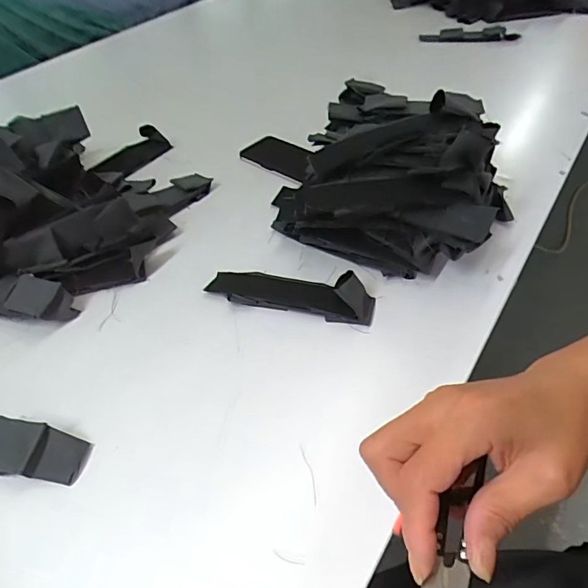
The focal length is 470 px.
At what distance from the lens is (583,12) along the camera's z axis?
1.13 metres

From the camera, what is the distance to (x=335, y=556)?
1.168ft

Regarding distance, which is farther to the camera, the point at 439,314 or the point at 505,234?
the point at 505,234

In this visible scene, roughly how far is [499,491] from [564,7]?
1.35 metres

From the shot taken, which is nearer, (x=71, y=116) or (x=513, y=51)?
(x=71, y=116)

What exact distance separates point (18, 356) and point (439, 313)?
0.48 meters

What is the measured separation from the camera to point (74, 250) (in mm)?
622

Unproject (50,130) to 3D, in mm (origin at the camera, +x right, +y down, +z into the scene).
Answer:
(-364, -245, 700)

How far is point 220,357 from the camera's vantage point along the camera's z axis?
0.51 m

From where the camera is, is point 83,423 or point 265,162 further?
point 265,162

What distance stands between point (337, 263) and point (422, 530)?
1.407 ft

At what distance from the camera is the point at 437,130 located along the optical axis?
532mm

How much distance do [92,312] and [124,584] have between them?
1.041 ft

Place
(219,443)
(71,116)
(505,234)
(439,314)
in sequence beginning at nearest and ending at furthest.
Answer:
(219,443) < (439,314) < (505,234) < (71,116)

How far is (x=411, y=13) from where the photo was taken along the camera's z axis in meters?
1.46

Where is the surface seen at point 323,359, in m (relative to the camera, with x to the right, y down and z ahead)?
(0.031, 0.069, 0.497)

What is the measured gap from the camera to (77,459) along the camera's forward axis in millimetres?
427

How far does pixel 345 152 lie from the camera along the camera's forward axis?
0.55 meters

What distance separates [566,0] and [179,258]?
1160 mm

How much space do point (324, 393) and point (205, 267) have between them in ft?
0.82

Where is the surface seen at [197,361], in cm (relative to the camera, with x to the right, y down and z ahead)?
(-10.5, 7.2, 50.5)

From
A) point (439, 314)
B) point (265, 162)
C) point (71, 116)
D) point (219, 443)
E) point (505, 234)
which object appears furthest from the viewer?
point (265, 162)

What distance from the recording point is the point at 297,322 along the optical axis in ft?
1.75
